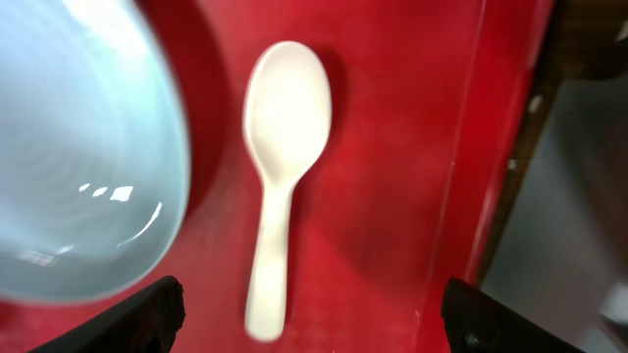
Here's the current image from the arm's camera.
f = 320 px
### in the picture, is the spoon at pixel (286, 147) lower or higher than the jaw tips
higher

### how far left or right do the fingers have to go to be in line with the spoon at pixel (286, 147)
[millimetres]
left 10 mm

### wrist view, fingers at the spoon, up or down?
up

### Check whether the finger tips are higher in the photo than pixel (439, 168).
no

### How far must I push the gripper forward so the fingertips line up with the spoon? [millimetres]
42 mm

